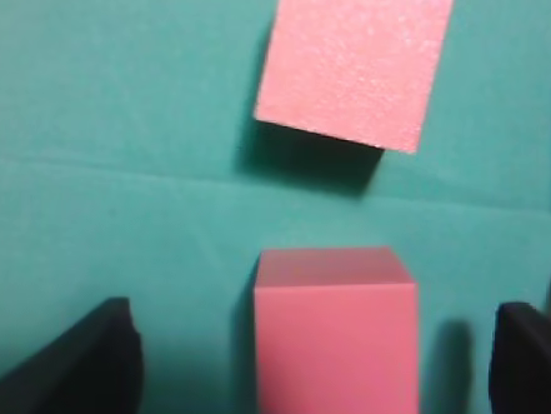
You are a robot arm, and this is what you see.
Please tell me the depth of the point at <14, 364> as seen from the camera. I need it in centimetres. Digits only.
15
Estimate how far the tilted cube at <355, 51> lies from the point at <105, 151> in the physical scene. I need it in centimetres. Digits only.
6
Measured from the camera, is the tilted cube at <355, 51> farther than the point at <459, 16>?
No.
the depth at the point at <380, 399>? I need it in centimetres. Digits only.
12
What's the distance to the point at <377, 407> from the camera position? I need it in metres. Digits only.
0.12
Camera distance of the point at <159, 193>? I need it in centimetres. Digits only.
14
